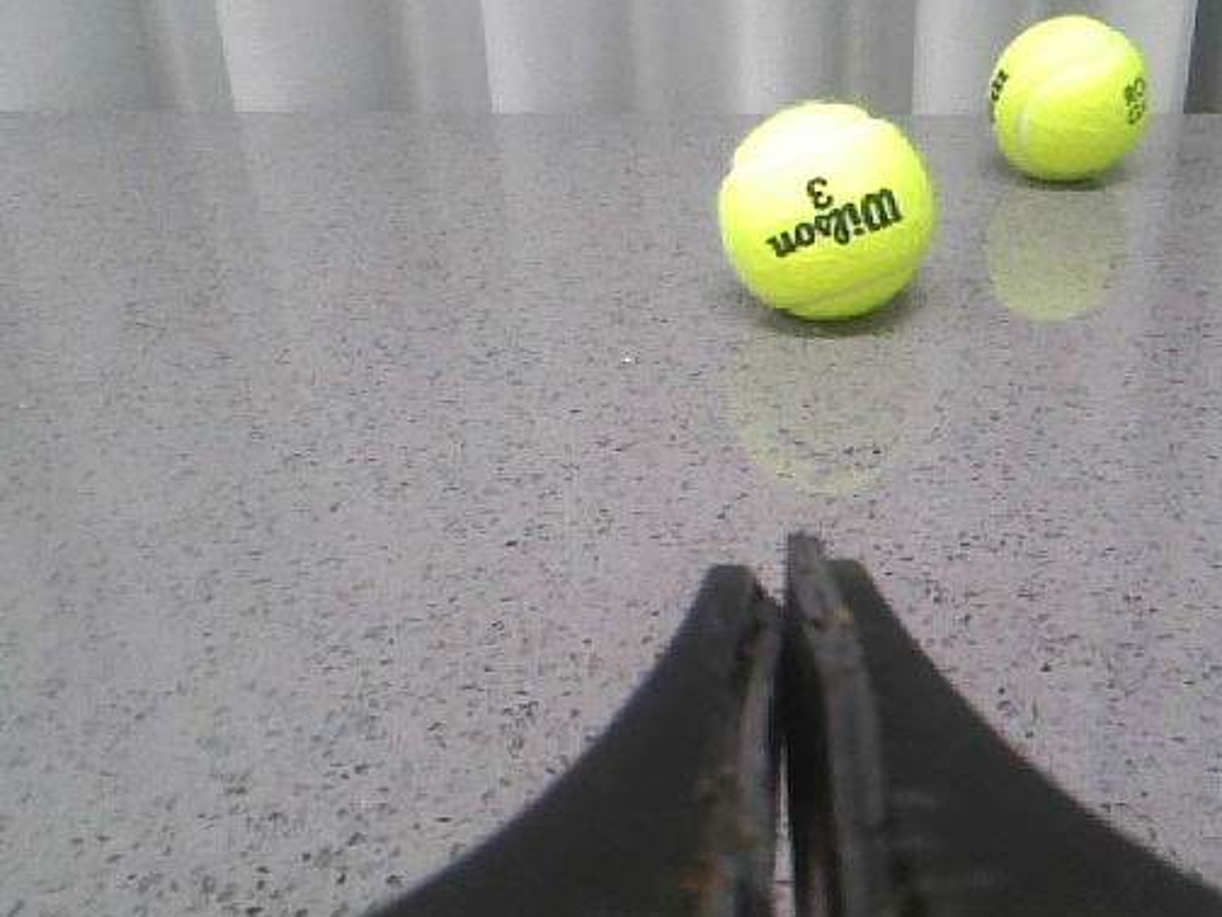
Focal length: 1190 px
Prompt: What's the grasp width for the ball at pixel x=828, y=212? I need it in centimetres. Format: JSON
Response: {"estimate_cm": 6.4}

